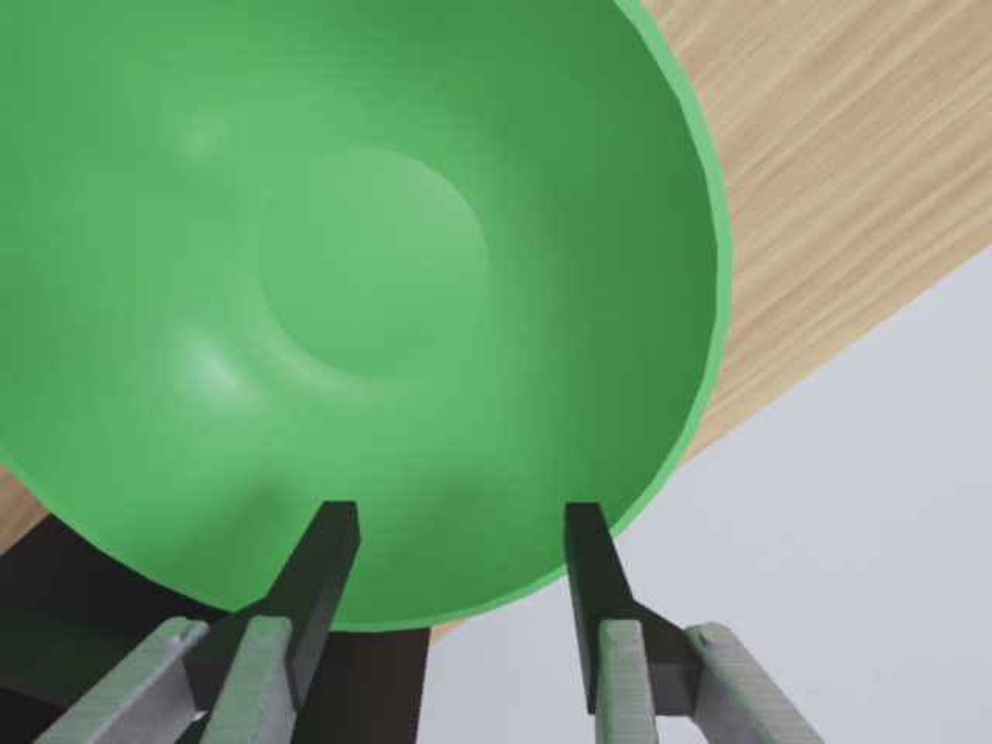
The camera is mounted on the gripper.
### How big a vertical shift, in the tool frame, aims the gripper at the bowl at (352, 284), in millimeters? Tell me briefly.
A correction of 43 millimetres up.

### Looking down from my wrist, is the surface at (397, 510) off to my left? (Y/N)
Y

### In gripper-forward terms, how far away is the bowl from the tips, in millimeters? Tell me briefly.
About 55 millimetres along the axis.

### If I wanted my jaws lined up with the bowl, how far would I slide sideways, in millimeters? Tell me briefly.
35 millimetres left, more or less.

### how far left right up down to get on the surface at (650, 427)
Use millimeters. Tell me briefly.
Jog 45 millimetres right and 18 millimetres up.

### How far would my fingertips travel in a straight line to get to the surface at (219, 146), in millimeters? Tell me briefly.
Distance is 114 millimetres.

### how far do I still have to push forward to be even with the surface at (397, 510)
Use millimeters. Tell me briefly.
I'd say 34 millimetres.

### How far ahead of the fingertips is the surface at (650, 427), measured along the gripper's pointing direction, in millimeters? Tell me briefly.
Around 14 millimetres forward.

